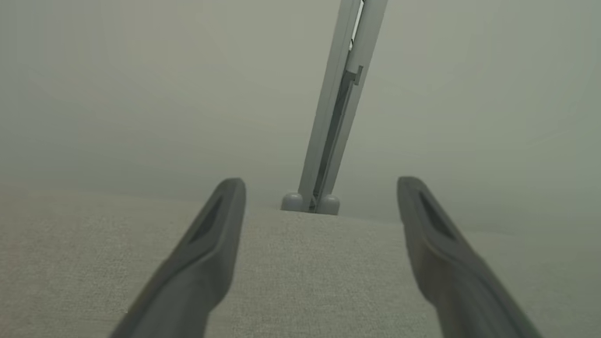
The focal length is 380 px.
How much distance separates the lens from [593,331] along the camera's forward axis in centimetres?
35.6

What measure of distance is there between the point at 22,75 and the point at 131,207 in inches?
14.81

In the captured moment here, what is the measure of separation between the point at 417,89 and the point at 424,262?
654 millimetres

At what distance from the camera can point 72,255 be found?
32.0 centimetres

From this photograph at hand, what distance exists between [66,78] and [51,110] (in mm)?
62

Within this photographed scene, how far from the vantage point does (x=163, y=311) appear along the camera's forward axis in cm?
7.0

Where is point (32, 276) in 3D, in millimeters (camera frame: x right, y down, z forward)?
(-196, 79, 290)

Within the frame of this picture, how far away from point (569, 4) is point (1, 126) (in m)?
0.988

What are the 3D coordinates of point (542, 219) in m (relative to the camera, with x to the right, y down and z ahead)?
(0.555, 0.116, 0.836)

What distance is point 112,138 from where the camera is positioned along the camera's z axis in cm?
66.9

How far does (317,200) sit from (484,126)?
363 mm

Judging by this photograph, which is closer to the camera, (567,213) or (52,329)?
(52,329)

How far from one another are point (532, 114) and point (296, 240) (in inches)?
23.26

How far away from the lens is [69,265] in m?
0.309

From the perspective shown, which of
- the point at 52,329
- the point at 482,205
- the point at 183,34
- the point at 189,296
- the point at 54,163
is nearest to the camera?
the point at 189,296

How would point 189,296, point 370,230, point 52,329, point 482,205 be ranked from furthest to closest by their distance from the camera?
point 482,205, point 370,230, point 52,329, point 189,296

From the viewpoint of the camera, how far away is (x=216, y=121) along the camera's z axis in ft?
2.207

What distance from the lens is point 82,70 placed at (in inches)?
24.27

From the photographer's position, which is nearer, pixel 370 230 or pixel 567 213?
pixel 370 230

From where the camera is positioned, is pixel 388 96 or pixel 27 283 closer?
pixel 27 283

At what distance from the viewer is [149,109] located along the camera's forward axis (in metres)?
0.652

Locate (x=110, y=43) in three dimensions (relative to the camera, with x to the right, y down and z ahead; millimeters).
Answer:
(-291, -194, 602)

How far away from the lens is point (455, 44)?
2.145 feet
